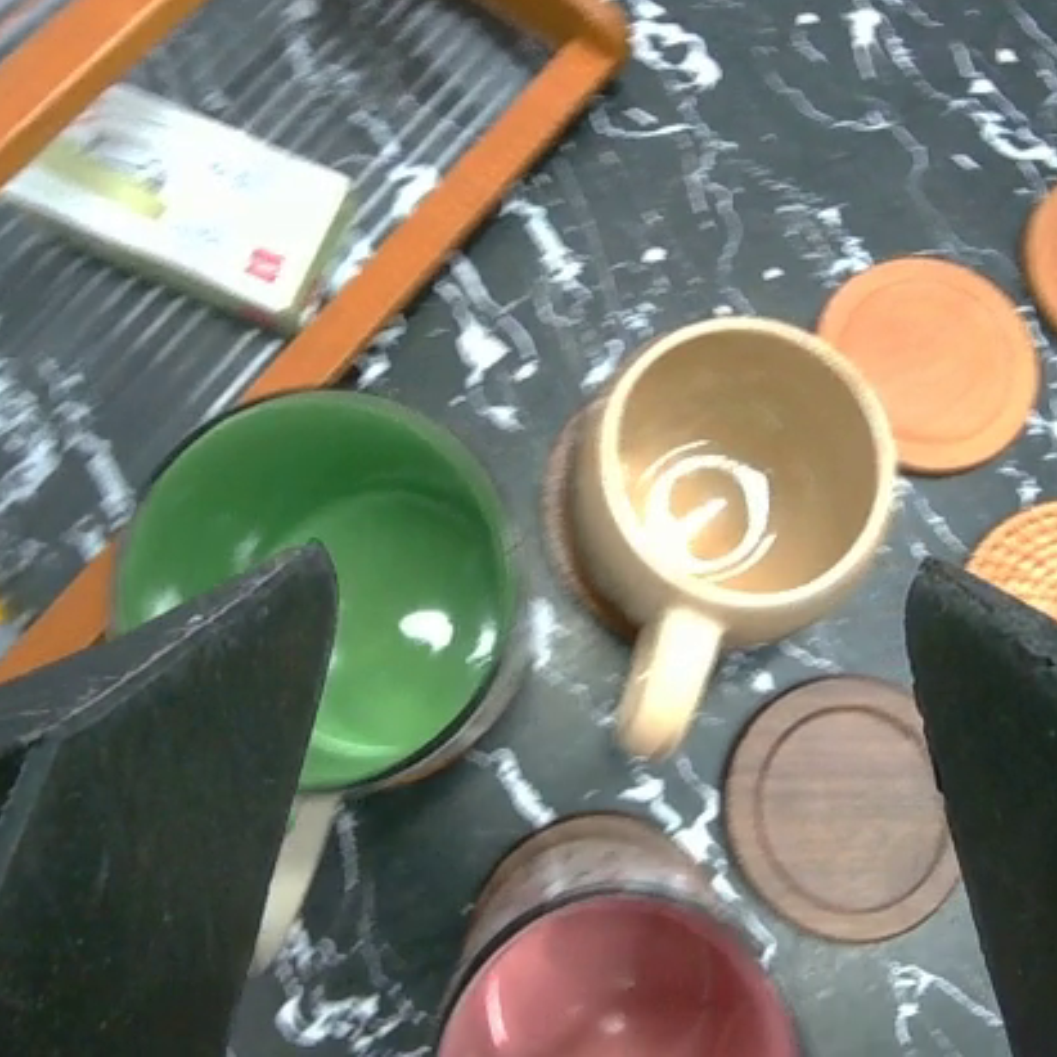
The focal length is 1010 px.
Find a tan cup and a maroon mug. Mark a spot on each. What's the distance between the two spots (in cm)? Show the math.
Tan cup: pixel (734, 464), depth ≈ 37.7 cm
Maroon mug: pixel (603, 947), depth ≈ 23.6 cm
Difference across the image ≈ 12.0 cm
Depth difference = 37.7 - 23.6 = 14.1 cm
Total distance = √(difference across the image² + depth difference²) = √(12.0² + 14.1²) = 18.5 cm
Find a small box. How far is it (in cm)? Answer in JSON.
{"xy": [168, 194], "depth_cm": 35.8}
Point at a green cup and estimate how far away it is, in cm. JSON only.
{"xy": [351, 471], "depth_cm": 32.3}
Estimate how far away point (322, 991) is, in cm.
33.2
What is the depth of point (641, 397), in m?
0.307
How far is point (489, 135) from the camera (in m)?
0.394
